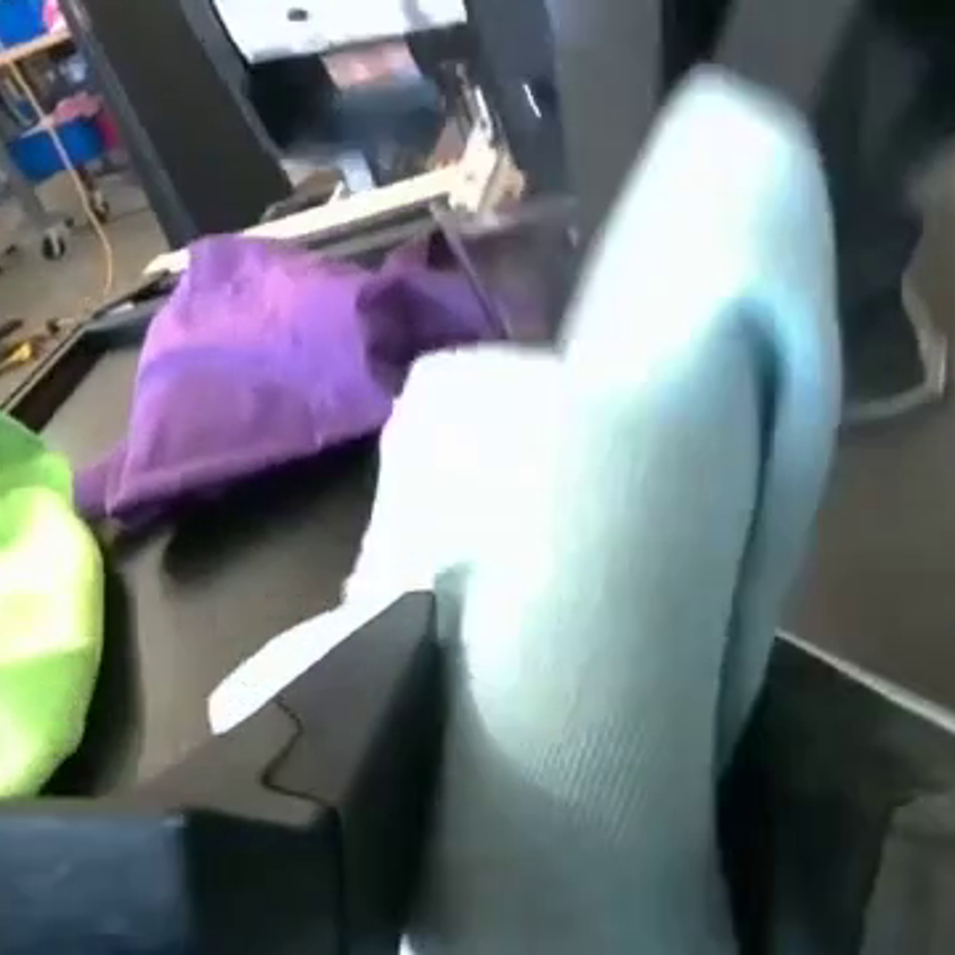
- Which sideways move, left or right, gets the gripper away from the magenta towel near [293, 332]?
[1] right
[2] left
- [1]
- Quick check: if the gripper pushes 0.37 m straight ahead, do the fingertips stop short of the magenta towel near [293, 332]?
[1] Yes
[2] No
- [2]
